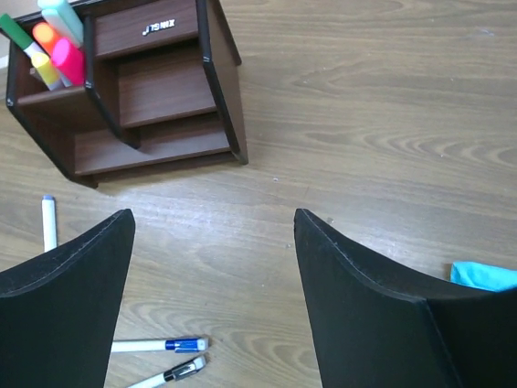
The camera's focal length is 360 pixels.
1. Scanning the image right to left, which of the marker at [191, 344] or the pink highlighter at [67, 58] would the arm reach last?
The pink highlighter
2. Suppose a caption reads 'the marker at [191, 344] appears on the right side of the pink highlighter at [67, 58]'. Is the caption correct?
Yes
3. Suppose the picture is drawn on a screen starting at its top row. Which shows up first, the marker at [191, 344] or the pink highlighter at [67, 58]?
The pink highlighter
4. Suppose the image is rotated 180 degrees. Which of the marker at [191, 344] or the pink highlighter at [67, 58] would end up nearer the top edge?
The marker
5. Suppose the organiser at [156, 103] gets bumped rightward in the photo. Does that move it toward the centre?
Yes
